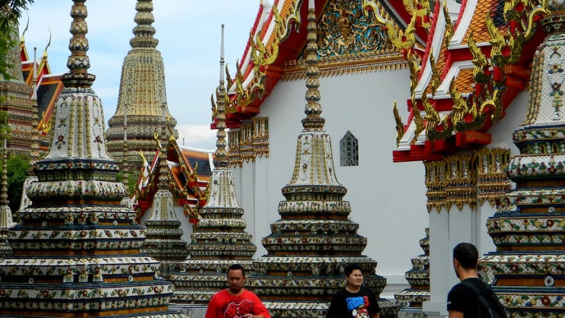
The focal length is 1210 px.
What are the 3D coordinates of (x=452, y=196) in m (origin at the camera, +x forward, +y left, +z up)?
(14.40, -2.03, -0.44)

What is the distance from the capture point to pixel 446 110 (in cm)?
1416

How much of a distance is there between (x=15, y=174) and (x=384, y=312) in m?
21.7

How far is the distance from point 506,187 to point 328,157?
267cm

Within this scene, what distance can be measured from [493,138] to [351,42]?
879 cm

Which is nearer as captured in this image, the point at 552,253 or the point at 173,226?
the point at 552,253

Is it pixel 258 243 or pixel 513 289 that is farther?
pixel 258 243

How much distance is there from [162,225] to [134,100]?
23959 mm

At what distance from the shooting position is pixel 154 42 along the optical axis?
46.3 m

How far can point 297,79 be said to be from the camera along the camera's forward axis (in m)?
22.7

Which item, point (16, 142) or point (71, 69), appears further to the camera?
point (16, 142)

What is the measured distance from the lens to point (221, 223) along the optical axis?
2041 cm

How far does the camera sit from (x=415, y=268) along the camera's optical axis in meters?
18.5

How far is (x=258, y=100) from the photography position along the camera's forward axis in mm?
22734

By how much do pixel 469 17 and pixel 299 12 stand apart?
745cm

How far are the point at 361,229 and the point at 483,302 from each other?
14.5 meters

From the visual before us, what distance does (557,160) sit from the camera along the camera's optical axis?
8430 millimetres

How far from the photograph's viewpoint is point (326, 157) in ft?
50.6

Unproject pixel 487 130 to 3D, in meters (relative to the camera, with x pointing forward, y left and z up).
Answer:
(13.47, -2.28, 0.32)

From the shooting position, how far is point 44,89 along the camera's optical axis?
159ft

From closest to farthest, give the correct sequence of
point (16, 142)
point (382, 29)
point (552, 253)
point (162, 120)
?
point (552, 253), point (382, 29), point (162, 120), point (16, 142)

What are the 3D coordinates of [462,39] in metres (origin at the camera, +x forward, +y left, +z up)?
(14.40, -2.14, 1.42)

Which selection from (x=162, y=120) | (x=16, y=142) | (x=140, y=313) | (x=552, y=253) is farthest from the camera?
(x=16, y=142)
